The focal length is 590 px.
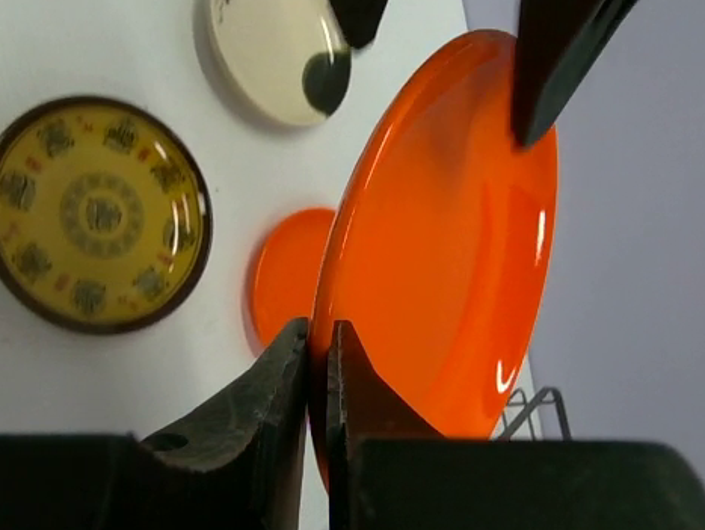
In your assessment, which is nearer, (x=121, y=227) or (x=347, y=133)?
(x=121, y=227)

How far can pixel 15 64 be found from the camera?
34.7cm

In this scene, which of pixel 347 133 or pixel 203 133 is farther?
pixel 347 133

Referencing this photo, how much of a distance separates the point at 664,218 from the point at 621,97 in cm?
14.0

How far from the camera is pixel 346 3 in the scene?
7.81 inches

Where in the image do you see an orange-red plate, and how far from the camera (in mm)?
(450,245), 197 mm

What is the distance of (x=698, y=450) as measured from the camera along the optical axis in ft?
2.27

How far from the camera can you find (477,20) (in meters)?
0.72

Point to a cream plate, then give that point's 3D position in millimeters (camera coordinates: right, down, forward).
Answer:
(269, 35), at (-69, -189, 483)

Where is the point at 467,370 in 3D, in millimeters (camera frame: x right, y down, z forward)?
(45, 42, 236)

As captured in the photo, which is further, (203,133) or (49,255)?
(203,133)

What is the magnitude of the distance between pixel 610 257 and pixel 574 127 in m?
0.16

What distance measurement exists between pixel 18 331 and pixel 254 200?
197 millimetres

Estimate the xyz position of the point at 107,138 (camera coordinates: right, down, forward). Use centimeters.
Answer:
(-15.9, -8.2, 38.0)

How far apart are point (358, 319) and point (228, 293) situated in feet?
1.00

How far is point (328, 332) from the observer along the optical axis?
0.13 metres

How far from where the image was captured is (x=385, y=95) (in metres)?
0.60

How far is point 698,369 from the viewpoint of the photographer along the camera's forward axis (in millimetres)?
668

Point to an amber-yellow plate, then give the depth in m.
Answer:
(95, 212), 0.373 m

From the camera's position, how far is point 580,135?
0.68 m
